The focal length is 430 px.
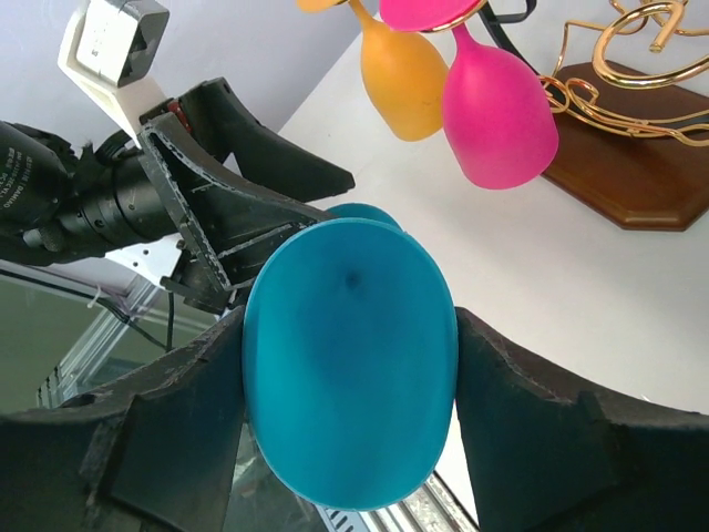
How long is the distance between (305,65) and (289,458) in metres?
0.78

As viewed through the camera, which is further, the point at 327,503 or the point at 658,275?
the point at 658,275

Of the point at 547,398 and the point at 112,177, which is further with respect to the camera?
the point at 112,177

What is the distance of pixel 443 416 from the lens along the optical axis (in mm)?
122

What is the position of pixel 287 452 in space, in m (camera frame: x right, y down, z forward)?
(-0.019, 0.051, 0.119)

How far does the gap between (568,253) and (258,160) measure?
307 mm

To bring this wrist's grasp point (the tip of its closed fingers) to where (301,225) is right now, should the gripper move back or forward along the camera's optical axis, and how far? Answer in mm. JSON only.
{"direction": "forward", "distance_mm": 91}

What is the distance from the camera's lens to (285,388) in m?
0.12

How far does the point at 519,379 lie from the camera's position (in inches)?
3.37

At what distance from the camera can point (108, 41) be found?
0.21 metres

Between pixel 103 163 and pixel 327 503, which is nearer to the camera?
pixel 327 503

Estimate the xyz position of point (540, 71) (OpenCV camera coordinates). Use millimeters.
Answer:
(219, -234, 516)

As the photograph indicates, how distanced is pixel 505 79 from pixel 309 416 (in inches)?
10.39

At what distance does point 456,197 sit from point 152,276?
0.37m

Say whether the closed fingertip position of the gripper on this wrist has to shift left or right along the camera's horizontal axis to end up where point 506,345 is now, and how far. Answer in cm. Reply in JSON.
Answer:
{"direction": "right", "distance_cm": 3.9}

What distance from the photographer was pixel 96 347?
815mm

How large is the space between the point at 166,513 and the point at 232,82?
76.3 cm

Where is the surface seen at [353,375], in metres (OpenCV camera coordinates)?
(-0.001, 0.031, 0.122)

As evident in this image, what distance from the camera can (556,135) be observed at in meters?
0.34

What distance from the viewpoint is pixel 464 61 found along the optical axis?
288 millimetres

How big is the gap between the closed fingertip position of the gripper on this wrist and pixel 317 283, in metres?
0.03

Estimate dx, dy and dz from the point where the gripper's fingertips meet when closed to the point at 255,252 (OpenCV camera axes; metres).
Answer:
(-0.057, -0.025, 0.101)

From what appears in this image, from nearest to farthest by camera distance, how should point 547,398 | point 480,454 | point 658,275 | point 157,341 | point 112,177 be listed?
point 547,398, point 480,454, point 112,177, point 658,275, point 157,341

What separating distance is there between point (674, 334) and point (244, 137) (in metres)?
0.38

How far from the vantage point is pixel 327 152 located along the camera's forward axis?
66.7cm

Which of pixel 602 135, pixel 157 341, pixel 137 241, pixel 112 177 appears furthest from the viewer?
pixel 157 341

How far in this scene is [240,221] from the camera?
238 mm
